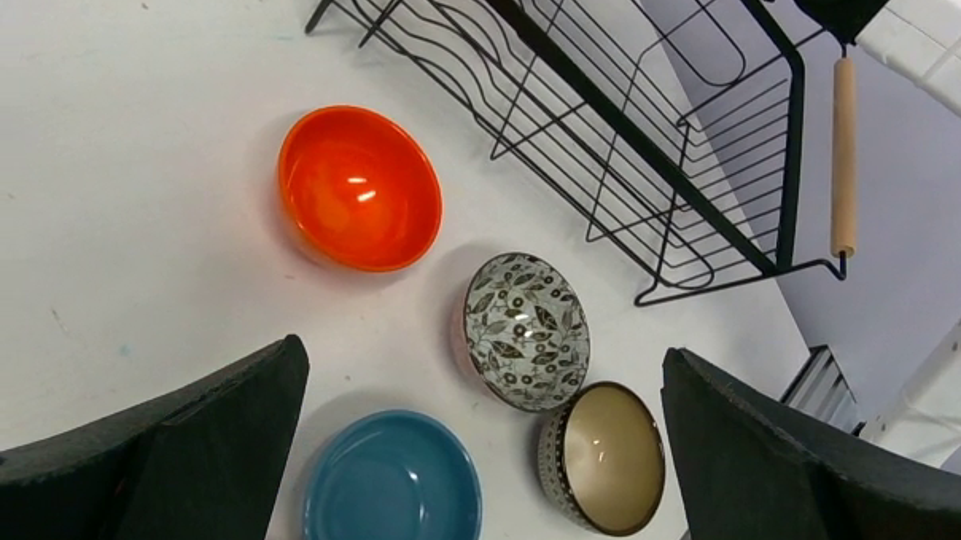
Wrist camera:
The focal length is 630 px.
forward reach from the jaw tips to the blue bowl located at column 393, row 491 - 7.0 centimetres
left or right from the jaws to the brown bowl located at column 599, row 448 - right
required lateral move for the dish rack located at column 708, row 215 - right
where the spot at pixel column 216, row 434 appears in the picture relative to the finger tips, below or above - below
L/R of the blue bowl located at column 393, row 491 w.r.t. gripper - left
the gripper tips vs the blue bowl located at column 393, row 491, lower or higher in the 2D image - higher
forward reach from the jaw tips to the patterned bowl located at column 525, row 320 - 21.5 centimetres
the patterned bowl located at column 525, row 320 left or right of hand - right
